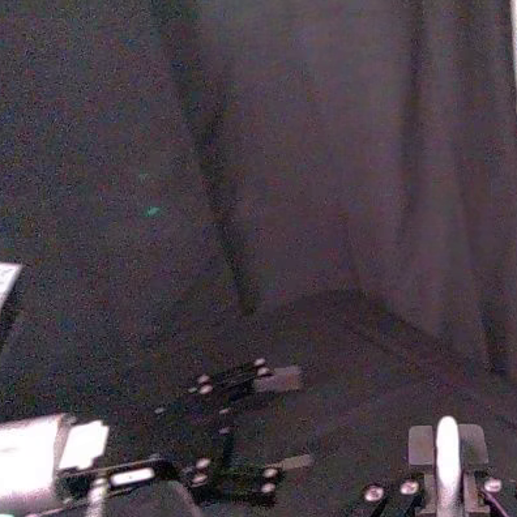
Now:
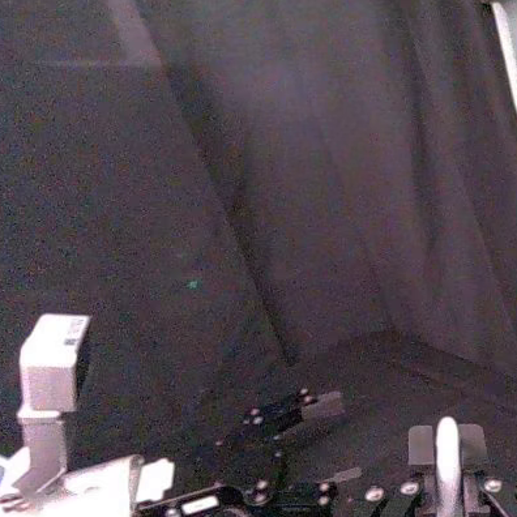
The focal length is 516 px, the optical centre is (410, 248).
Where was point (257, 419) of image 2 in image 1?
[205, 388]
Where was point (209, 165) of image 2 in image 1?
[182, 89]
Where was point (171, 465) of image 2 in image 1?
[105, 429]
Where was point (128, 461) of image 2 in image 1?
[56, 421]
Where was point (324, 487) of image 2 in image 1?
[270, 473]
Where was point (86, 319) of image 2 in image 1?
[17, 267]
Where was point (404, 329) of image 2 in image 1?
[367, 291]
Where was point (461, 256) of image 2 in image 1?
[437, 225]
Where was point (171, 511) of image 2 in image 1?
[99, 480]
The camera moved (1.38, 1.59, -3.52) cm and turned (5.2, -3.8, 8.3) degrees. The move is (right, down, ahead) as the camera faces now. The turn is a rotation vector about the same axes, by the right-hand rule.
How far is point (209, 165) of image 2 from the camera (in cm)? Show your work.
Same point in image 1: (182, 89)
Lens distortion: small
Without the rotation = (182, 89) rotated by (-5.2, 3.8, -8.3) degrees = (210, 173)
Parallax in y = 173 - 165 = 8 px, too small to triangulate
Depth: about 77.0 cm
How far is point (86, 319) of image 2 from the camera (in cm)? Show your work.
Same point in image 1: (17, 267)
Lens distortion: too large to triangulate
Depth: about 29.8 cm
